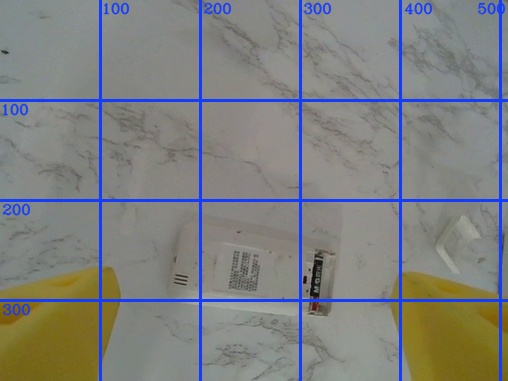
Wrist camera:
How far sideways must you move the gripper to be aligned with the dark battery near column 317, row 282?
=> Right: 1.8 inches.
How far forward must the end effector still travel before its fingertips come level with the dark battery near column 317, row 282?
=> About 4.1 inches.
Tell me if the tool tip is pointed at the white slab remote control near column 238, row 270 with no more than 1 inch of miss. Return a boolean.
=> False
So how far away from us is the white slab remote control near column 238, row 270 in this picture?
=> About 8.4 inches.
